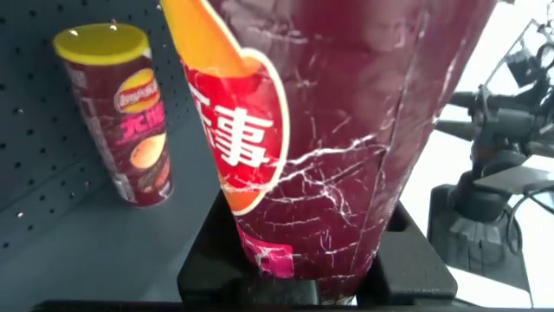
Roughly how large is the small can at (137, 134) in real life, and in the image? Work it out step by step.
Real span ≈ 21.0 cm
Edges: (93, 24), (164, 199)
Span in pixels = √((164 - 93)² + (199 - 24)²) = 189 px
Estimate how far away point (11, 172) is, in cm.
27.3
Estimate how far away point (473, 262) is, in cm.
47.1
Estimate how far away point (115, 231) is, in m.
0.335
